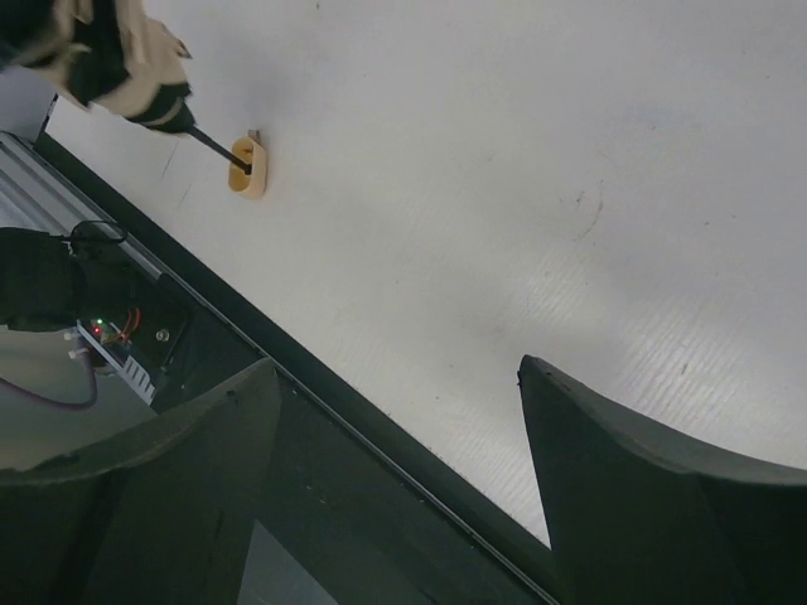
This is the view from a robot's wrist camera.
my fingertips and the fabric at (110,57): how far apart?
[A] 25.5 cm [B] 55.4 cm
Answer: A
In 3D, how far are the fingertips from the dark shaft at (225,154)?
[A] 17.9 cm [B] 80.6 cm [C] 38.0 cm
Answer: C
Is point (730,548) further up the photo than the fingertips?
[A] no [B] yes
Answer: A
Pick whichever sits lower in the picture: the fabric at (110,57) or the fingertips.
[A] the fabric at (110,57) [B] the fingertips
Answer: B
